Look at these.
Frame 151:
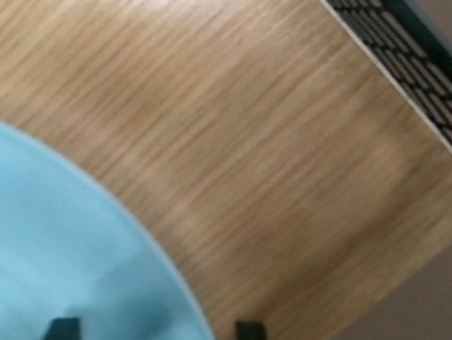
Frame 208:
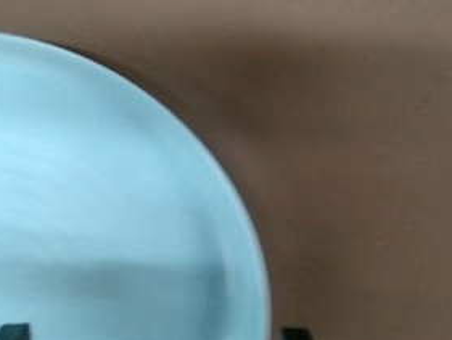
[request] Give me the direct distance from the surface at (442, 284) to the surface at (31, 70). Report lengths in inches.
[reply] Approximately 6.0 in
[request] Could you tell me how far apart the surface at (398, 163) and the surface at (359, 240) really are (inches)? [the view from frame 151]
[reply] Approximately 0.9 in
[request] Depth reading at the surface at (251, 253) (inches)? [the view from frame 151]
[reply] Approximately 6.5 in
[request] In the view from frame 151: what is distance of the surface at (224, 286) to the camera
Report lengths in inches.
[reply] Approximately 6.6 in
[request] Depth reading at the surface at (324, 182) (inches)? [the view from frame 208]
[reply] Approximately 8.1 in
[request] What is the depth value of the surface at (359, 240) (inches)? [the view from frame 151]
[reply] Approximately 6.4 in
